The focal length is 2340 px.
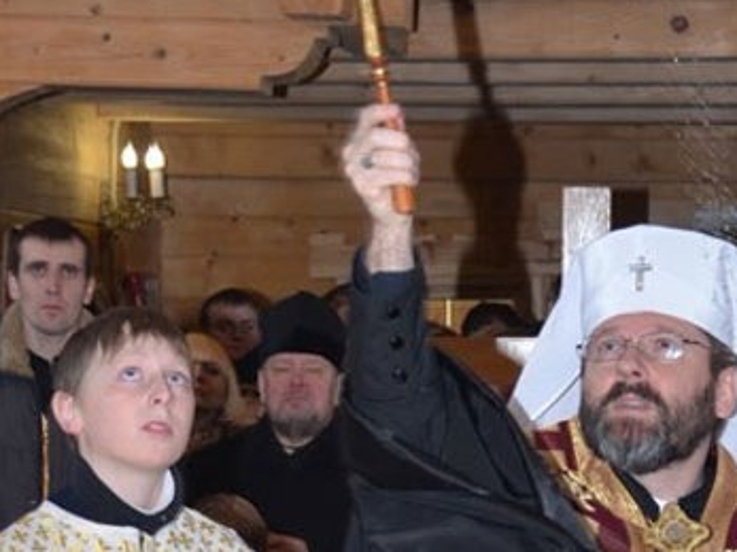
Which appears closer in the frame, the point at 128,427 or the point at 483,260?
the point at 128,427

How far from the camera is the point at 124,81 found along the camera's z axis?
9.17m

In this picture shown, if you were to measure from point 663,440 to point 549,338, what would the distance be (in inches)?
14.2

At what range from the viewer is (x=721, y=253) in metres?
3.55

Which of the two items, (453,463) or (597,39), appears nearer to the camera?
(453,463)

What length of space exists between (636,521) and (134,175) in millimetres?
10420

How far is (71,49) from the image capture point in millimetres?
9206

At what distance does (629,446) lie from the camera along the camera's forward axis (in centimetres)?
337

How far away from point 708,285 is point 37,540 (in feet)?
4.26

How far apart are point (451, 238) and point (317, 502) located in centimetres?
799

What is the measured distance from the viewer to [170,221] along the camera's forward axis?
14.5 metres

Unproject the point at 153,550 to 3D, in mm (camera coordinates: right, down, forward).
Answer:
(-379, 487, 4150)

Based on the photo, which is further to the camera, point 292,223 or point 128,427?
point 292,223

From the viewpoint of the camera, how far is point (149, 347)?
4196 mm

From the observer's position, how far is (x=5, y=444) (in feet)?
19.8

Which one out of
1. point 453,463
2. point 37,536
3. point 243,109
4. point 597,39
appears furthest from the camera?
point 243,109

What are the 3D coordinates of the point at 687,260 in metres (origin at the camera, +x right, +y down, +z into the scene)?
(0.48, -0.02, 3.51)

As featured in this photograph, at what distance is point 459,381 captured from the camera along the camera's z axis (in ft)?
10.5

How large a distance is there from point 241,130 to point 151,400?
10415mm

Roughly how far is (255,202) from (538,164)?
1.75 metres

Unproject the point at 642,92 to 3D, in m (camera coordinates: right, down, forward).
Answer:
(1.35, -0.90, 11.50)

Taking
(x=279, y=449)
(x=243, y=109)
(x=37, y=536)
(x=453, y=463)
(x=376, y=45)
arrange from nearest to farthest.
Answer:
(x=376, y=45), (x=453, y=463), (x=37, y=536), (x=279, y=449), (x=243, y=109)

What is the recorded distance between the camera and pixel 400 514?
120 inches
